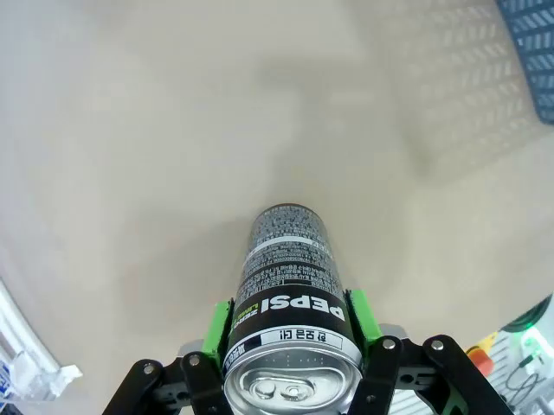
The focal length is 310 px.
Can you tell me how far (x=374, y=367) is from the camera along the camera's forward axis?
88 millimetres

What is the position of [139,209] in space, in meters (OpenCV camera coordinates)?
(-0.115, -0.011, 0.233)

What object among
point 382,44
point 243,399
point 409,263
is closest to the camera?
point 243,399

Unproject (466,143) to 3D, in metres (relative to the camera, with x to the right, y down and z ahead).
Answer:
(0.148, -0.064, 0.218)

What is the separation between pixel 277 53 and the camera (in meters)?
0.20

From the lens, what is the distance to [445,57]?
19.8 cm

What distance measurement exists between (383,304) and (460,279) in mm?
79

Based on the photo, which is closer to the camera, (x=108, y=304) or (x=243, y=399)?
(x=243, y=399)

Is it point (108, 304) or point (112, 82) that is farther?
point (108, 304)

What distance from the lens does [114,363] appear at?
11.21 inches

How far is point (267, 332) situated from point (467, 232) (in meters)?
0.22

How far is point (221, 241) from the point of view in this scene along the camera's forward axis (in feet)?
0.79

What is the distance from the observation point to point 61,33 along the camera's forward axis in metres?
0.18

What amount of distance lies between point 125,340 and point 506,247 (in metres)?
0.39

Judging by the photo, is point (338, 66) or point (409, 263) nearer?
point (338, 66)

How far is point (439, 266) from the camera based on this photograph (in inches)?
9.87

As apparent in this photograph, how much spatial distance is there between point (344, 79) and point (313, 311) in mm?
170

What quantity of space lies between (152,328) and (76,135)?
0.614ft

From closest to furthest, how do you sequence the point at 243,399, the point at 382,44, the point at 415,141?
1. the point at 243,399
2. the point at 382,44
3. the point at 415,141

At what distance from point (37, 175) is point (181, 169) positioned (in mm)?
148

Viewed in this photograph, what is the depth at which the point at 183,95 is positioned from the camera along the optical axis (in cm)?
20.8

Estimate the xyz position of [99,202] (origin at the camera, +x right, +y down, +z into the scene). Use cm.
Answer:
(-15.3, -1.7, 23.1)

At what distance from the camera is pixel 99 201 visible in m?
0.23
